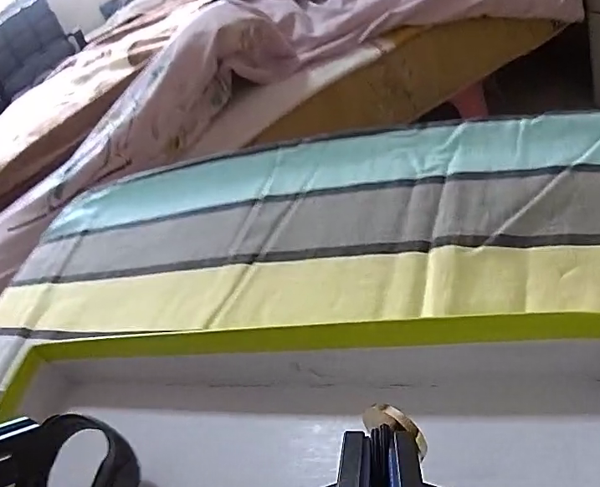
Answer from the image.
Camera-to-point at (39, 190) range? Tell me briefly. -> 668 mm, roughly.
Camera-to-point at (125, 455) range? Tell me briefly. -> 174 mm, roughly.
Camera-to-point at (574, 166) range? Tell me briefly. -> 235 mm, roughly.
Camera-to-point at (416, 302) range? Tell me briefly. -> 212 mm, roughly.
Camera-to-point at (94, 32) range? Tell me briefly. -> 2374 mm, roughly.
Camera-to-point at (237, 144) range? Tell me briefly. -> 772 mm, roughly.
